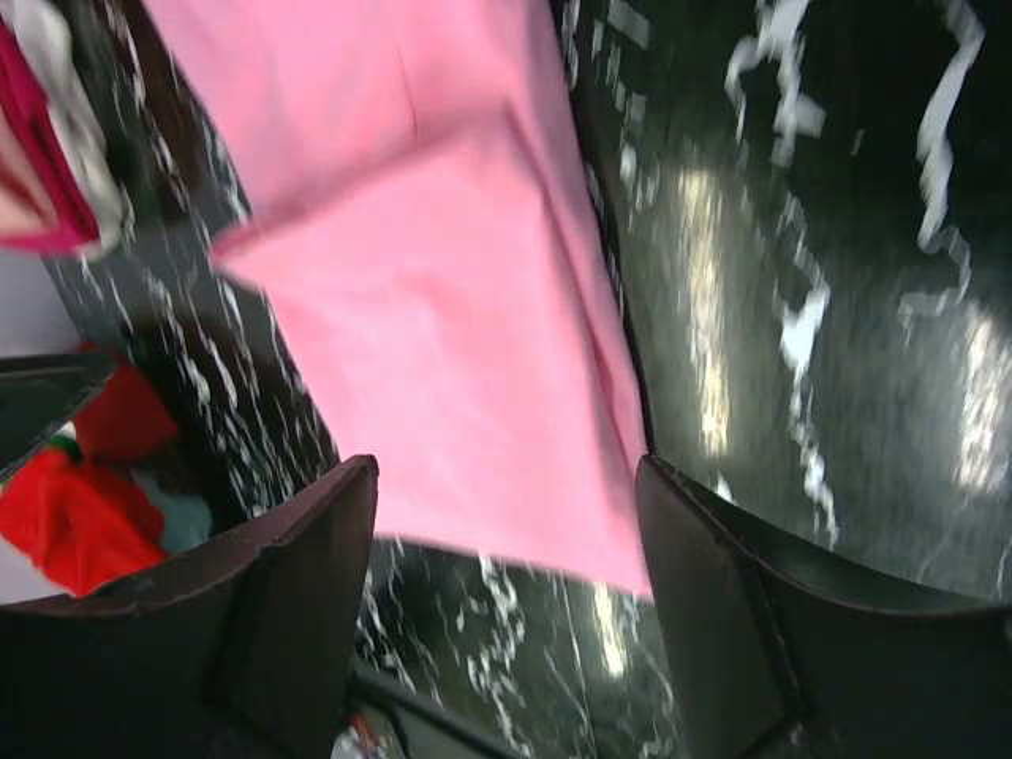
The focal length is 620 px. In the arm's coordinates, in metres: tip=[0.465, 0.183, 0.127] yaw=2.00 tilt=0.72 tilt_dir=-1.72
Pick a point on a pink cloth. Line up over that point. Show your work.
Pink cloth: at (419, 244)
Where the gripper would land: (691, 315)
Error right in the image ≈ -0.112 m
Error up in the image ≈ 0.016 m
Image right, in the arm's axes = (cos(yaw), sin(yaw)) = (cos(2.00), sin(2.00)) = (-0.416, 0.909)
Image up, in the arm's axes = (-sin(yaw), cos(yaw)) = (-0.909, -0.416)
Move = error right * image right + error up * image up = -0.112 * (-0.416, 0.909) + 0.016 * (-0.909, -0.416) = (0.032, -0.108) m
Goal = tip + move = (0.465, 0.183) + (0.032, -0.108) = (0.497, 0.075) m
Length of the move = sqrt(0.032^2 + (-0.108)^2) = 0.113 m
Lined up before moving (within 0.02 m)? 0.113 >= 0.02, so no
